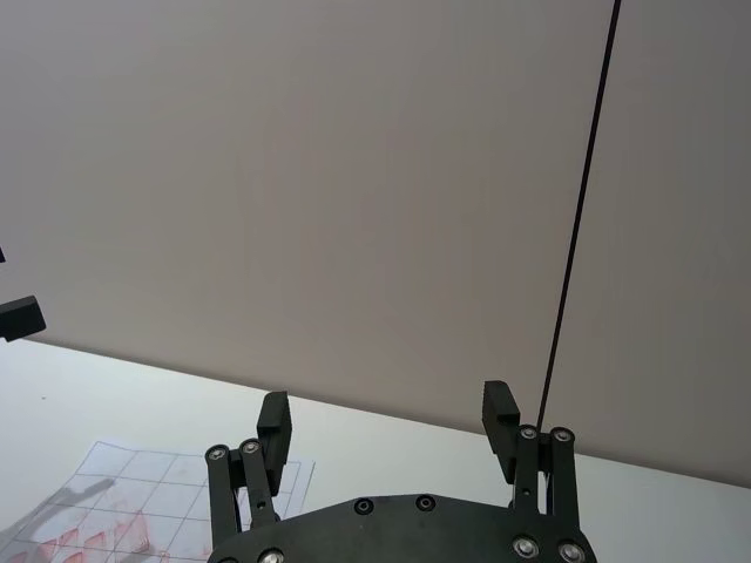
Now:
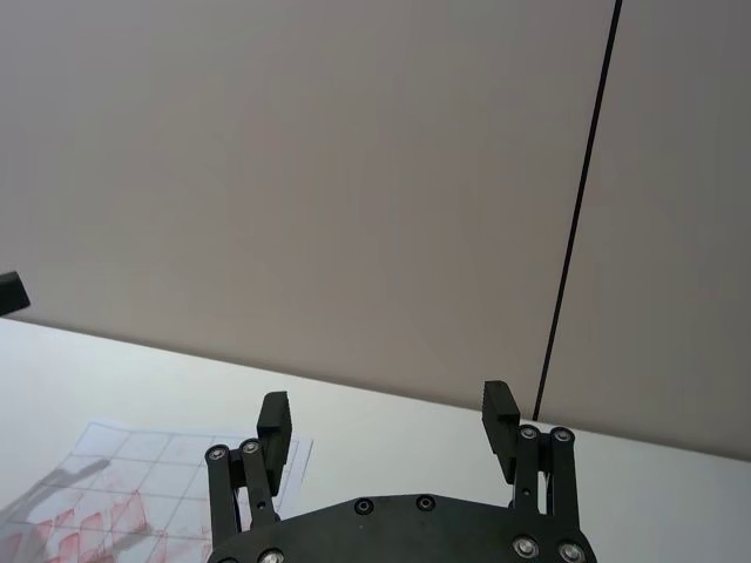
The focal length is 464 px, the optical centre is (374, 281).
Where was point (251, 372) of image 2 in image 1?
[255, 392]
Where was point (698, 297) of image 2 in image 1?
[694, 321]
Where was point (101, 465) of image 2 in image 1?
[106, 484]
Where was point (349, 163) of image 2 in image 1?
[352, 189]
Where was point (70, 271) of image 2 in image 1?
[80, 292]
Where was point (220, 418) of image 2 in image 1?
[223, 438]
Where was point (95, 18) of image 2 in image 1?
[113, 52]
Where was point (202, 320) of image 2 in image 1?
[207, 341]
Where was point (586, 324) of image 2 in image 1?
[584, 347]
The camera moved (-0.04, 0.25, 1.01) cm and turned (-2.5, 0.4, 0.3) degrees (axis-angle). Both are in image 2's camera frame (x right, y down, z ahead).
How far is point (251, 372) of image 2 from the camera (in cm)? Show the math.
Same point in image 1: (255, 392)
Lens distortion: small
Without the rotation = (255, 392) rotated by (2.5, -0.4, -0.3) degrees = (253, 372)
Parallax in x = 253 - 251 = 2 px, too small to triangulate
Depth by eye: about 51.3 cm
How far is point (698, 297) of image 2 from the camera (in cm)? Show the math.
Same point in image 1: (694, 321)
Lens distortion: small
Without the rotation = (694, 321) rotated by (2.5, -0.4, -0.3) degrees = (689, 299)
Parallax in x = 689 - 698 = -9 px, too small to triangulate
Depth by eye: about 36.6 cm
